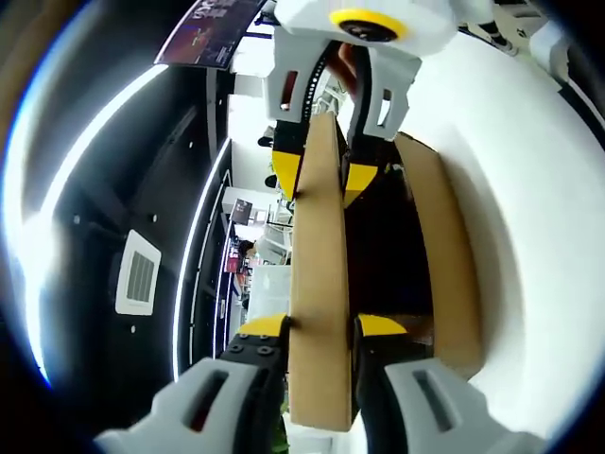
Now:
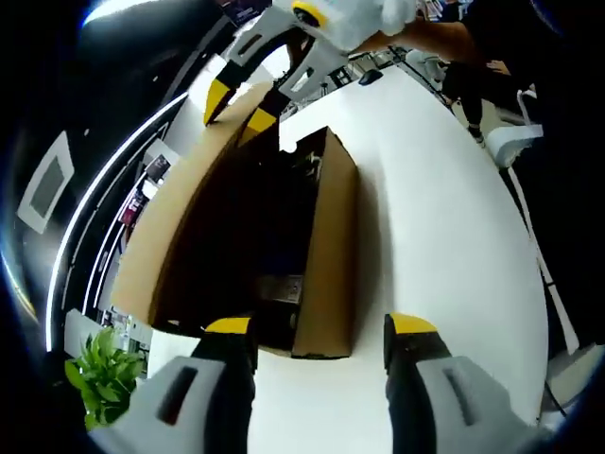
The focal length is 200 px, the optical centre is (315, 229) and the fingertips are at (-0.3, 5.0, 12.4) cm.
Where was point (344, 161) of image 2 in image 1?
[424, 155]
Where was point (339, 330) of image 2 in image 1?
[474, 342]
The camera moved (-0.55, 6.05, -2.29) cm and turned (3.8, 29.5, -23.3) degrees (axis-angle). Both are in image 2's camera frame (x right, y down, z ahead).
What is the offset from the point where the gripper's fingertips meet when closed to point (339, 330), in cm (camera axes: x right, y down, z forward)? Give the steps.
Match in image 1: (474, 342)
Lens distortion: too large to triangulate
Depth by eye: about 16.9 cm
Right of the camera: about 2.2 cm
Down from the camera: about 9.5 cm
From the fingertips = (right, down, depth) - fingertips = (2.2, 9.5, 16.9) - (-0.3, 5.0, 12.4) = (2.5, 4.5, 4.5) cm
Between the fingers? no
